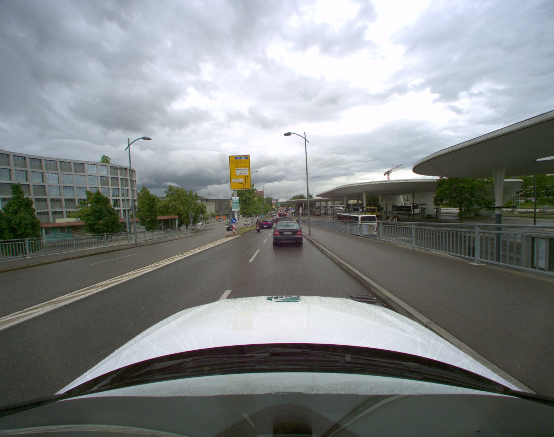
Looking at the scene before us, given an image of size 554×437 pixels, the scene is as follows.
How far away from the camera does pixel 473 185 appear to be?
2615 centimetres

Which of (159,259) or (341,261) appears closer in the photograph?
(341,261)

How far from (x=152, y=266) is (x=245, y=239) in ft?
30.2

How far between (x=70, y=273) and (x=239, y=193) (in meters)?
26.4

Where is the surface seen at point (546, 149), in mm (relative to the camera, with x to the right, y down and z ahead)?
(12539, -3177, 9781)

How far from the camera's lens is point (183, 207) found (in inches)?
2030

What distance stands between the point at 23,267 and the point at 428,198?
80612mm

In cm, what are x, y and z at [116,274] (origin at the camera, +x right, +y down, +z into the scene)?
(-507, 174, 638)

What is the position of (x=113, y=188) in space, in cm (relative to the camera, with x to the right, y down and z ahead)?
(-5652, -944, 6990)

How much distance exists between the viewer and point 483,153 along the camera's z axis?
37.5 ft

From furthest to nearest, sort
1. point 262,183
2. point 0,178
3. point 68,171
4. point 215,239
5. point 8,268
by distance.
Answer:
point 68,171 → point 0,178 → point 262,183 → point 215,239 → point 8,268

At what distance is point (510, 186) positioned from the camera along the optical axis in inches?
1614

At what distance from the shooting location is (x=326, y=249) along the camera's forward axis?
29.9ft

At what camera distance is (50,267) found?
8593 millimetres

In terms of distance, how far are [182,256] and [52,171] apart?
265 feet

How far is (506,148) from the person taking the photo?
1040 cm

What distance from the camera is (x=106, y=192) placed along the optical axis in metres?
68.4

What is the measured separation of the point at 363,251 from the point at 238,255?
4.98 meters

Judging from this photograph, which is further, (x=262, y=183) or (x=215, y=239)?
(x=262, y=183)

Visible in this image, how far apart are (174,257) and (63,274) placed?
3.33 m

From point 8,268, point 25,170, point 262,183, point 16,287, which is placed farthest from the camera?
point 25,170

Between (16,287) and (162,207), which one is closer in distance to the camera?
(16,287)

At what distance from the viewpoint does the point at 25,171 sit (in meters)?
54.7
